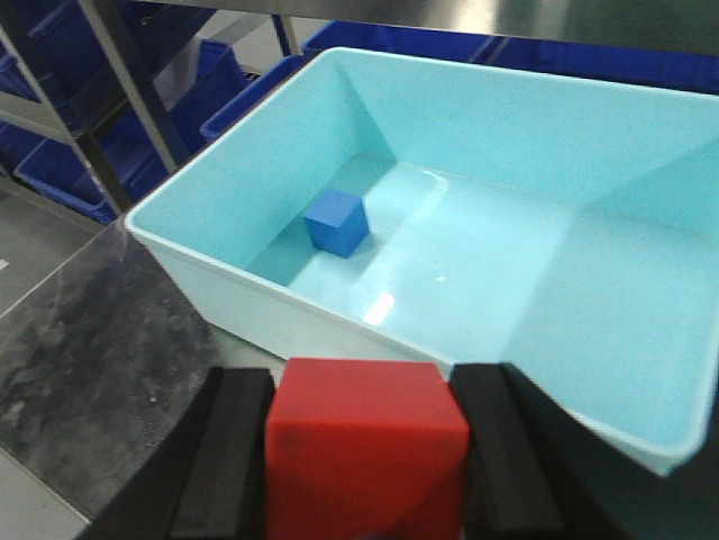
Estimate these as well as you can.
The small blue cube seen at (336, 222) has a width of 5 centimeters.
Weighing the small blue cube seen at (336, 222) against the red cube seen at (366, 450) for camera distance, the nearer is the red cube.
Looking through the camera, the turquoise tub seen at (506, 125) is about 41 centimeters away.
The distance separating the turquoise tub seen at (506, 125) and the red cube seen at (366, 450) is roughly 37 centimeters.
